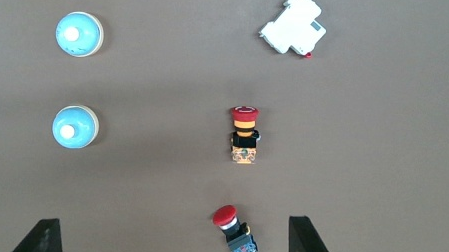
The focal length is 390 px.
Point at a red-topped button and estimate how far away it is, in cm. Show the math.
Pixel: (225, 214)
Edge pixels: (213, 221), (235, 210)
Span in the image = sqrt((235 - 213)^2 + (221 - 210)^2) = 25 px
Real span ≈ 3.6 cm
Depth = focal length * real span / span in the image = 390 * 3.6 / 25 = 56.2 cm
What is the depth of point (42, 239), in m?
0.131
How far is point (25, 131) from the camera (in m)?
0.582
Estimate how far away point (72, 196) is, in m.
0.591
